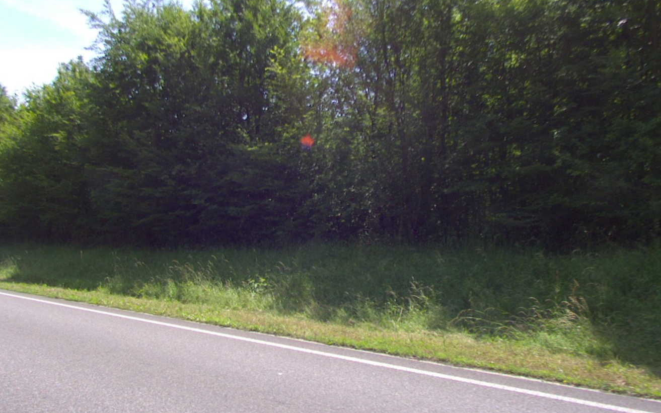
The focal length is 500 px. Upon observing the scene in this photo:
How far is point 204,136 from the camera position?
62.4 feet

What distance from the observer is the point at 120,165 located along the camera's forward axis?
70.2ft

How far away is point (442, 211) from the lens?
14408 millimetres

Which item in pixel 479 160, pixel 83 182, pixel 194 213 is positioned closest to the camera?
pixel 479 160

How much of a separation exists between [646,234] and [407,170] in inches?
206

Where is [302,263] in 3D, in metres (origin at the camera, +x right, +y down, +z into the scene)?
(-0.77, 1.51, 13.48)

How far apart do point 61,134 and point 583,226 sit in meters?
25.2

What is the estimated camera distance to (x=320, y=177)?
15.7 m

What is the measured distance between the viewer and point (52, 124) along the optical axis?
2661 cm

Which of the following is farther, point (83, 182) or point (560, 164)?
point (83, 182)

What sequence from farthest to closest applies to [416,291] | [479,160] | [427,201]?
[427,201] > [479,160] > [416,291]

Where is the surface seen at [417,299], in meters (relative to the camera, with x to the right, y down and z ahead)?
(1.63, 1.72, 9.70)

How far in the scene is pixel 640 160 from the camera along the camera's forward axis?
32.9 feet

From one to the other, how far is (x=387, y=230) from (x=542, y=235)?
603cm

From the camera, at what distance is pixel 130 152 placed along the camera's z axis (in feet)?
66.5

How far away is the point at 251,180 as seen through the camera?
687 inches

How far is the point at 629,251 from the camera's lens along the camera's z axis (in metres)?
9.93

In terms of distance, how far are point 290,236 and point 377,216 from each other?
9.78 ft

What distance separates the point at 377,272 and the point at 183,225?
1068cm

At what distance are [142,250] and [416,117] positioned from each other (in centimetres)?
1396

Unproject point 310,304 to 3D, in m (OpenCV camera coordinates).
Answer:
(-0.44, 1.98, 10.39)

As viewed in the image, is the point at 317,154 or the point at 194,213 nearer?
the point at 317,154

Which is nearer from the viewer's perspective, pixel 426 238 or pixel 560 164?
pixel 560 164
